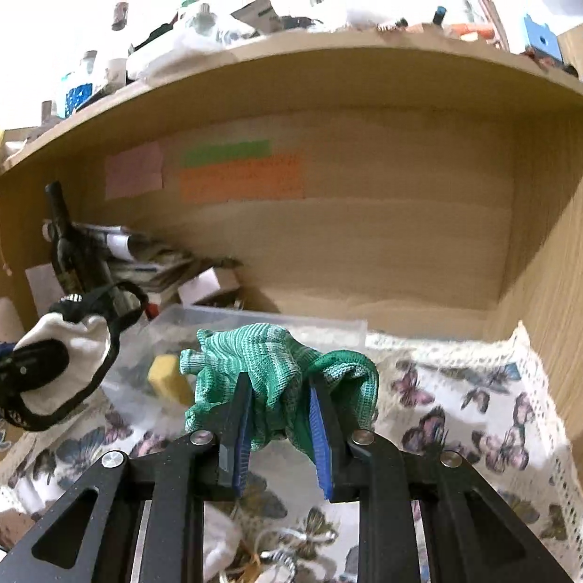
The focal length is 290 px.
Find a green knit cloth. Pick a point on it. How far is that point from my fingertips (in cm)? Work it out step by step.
Where the fingertips would meet: pixel (281, 392), depth ≈ 12.9 cm
Green knit cloth: pixel (279, 364), depth ≈ 11.4 cm
Ahead = object depth - fingertip depth = 11.4 - 12.9 = -1.5 cm
Right of the fingertips ≈ -0.1 cm
Down from the fingertips ≈ -1.6 cm
Distance = √(ahead² + right² + down²) = √((-1.5)² + (-0.1)² + (-1.6)²) = 2.2 cm
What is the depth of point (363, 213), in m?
0.379
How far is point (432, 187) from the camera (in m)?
0.331
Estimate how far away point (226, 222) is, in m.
0.439
